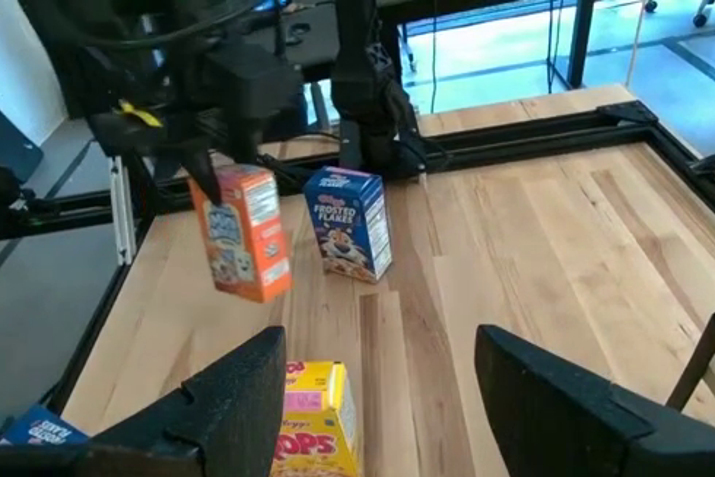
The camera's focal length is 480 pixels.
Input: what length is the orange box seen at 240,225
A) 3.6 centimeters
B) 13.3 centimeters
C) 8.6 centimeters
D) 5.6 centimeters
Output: B
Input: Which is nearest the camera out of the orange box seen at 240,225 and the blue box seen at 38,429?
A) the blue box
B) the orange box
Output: A
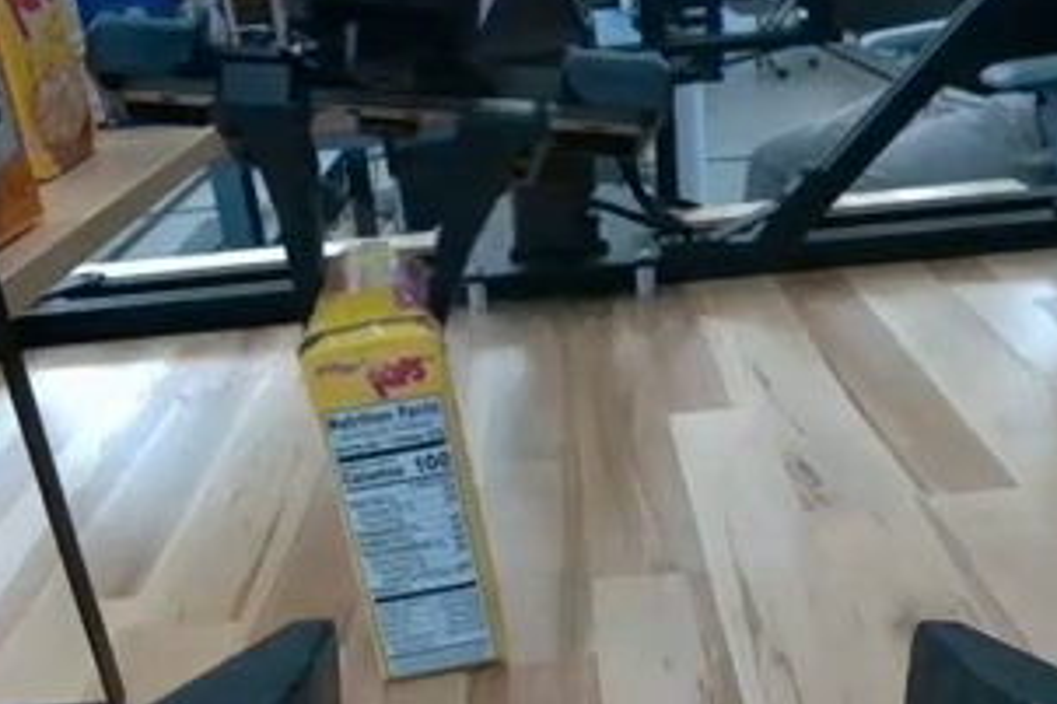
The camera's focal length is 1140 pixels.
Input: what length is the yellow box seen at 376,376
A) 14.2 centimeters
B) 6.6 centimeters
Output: A
